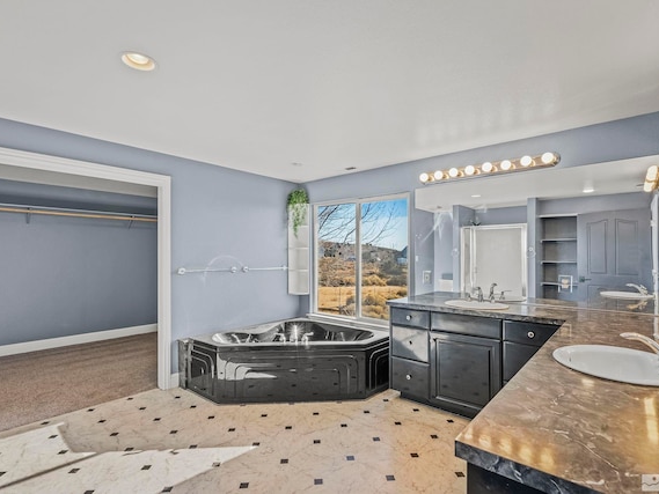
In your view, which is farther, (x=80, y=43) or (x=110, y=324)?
(x=110, y=324)

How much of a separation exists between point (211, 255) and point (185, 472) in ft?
7.45

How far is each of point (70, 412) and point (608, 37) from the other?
456cm

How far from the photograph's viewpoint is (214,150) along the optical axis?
3.53 meters

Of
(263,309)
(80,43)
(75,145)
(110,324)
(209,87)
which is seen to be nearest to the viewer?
(80,43)

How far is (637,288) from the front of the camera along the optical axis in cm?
239

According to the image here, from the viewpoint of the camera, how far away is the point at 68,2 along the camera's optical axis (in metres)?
1.51

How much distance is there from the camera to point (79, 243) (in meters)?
5.44

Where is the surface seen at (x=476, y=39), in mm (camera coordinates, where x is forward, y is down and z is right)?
(1686, -1011, 719)

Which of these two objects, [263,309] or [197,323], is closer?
[197,323]

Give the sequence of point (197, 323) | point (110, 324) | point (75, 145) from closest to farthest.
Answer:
point (75, 145) < point (197, 323) < point (110, 324)

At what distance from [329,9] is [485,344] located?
2.47m

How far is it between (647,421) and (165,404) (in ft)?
11.3

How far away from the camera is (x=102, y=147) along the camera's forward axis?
3.23 metres

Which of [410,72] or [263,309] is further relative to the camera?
[263,309]

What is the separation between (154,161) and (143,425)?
94.6 inches

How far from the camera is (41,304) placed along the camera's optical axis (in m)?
5.05

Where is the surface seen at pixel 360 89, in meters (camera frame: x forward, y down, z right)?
(2.21, -0.99, 0.20)

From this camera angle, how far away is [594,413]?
0.96 meters

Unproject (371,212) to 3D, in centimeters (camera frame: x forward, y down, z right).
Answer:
(430, -43, 52)

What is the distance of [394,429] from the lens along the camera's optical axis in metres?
2.71

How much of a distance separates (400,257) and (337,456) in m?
2.20

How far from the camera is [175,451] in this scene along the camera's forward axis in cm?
246
